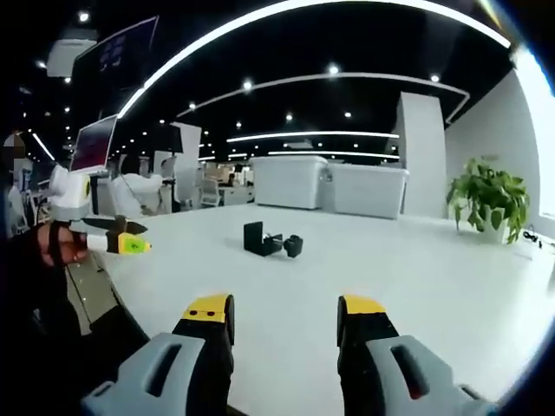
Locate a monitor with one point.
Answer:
(94, 147)

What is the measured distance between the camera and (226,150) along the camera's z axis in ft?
16.42

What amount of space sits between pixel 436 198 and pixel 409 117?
1400 millimetres

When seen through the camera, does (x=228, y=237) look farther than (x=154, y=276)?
Yes

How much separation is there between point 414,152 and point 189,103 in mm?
4740

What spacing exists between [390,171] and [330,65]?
2.65 m

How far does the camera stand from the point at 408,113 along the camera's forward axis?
221.6 centimetres

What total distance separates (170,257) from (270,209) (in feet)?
2.23

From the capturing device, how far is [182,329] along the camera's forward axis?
6.2 cm

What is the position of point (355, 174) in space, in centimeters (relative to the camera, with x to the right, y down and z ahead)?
(33.6, -16.3, 81.5)

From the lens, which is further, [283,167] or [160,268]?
[283,167]

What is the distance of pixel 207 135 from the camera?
16.413ft

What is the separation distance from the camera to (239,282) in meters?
0.22

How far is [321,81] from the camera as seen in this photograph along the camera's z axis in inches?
110.61

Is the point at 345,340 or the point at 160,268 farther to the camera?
the point at 160,268

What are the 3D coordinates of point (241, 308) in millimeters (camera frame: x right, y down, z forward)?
(-46, 104, 167)

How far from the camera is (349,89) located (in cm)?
292.9

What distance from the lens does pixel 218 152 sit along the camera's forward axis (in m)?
5.02
